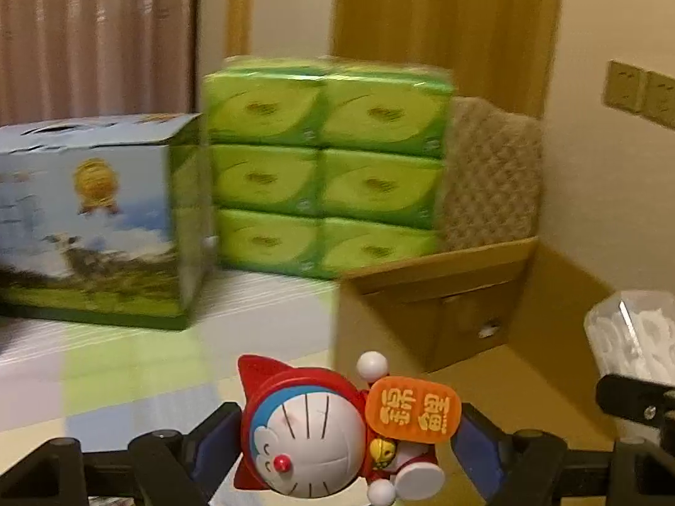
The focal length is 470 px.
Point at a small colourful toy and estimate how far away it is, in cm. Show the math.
Position in the image: (317, 433)
Endpoints: (241, 425), (452, 432)
Span in the image = sqrt((452 - 241)**2 + (432 - 425)**2) = 211 px
Real span ~ 6.3 cm
Depth = focal length * real span / span in the image = 470 * 6.3 / 211 = 14.0 cm
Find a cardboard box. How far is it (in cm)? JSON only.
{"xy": [85, 217], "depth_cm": 38.9}
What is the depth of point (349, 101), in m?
0.45
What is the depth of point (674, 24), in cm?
55.9
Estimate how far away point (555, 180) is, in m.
0.89
